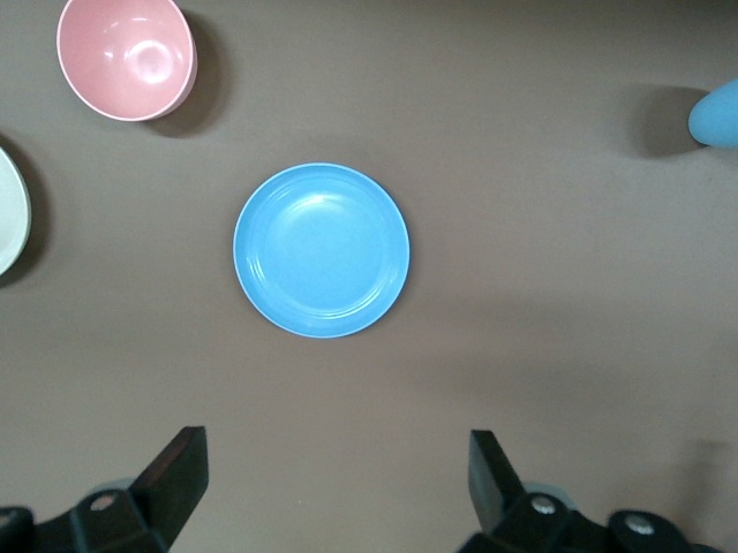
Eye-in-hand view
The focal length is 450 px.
Pixel x=248, y=319 has a depth from the camera of 54.4 cm.
The real-world distance between pixel x=384, y=182 and pixel x=185, y=486 is approximately 42.2 cm.
Between pixel x=482, y=393 and pixel x=534, y=38, the greater distance from the camera belongs to pixel x=482, y=393.
In camera coordinates, pixel x=384, y=182 has a depth of 51.1 cm.
A straight line from pixel x=156, y=528 to pixel x=248, y=319 would be 43.9 cm long.
Checking pixel x=185, y=486 against pixel x=360, y=388, the one with less depth is pixel x=185, y=486.
